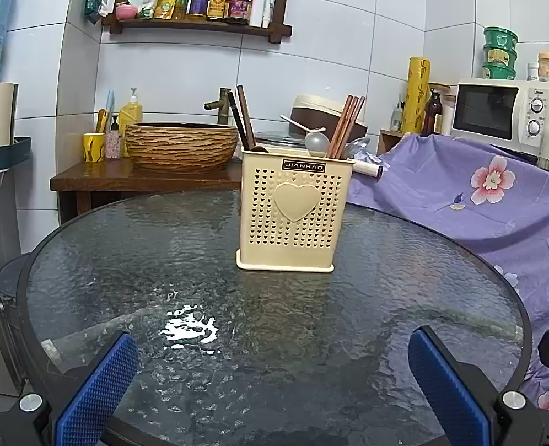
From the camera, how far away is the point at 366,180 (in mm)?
1012

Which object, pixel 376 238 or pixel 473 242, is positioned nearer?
pixel 376 238

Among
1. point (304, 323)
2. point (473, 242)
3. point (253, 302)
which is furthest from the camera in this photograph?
point (473, 242)

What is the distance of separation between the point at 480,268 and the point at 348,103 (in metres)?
0.371

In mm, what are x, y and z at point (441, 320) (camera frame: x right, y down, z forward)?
(205, 118, 367)

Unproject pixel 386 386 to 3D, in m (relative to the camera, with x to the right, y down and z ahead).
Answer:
(0.097, 0.140, 0.257)

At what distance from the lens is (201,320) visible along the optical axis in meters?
0.331

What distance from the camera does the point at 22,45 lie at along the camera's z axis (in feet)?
2.381

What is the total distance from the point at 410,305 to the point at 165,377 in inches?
12.04

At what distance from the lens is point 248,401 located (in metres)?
0.234

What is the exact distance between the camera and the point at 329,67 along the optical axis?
1380mm

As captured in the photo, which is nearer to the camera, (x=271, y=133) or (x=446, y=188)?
(x=446, y=188)

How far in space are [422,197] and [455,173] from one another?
169 mm

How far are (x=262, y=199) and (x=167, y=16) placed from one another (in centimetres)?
108.5

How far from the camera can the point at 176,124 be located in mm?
1208

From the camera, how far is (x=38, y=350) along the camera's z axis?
0.236 meters

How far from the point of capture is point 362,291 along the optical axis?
0.425 m

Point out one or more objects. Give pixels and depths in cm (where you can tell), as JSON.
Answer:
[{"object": "round glass table", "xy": [264, 348]}, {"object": "purple floral cloth", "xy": [523, 216], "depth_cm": 70.1}, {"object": "cream perforated utensil holder", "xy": [292, 213], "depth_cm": 43.0}, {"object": "woven basin", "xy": [181, 144], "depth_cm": 94.0}, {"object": "microwave", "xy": [498, 114], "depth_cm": 93.1}, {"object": "metal spoon", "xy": [315, 141], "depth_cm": 47.5}]
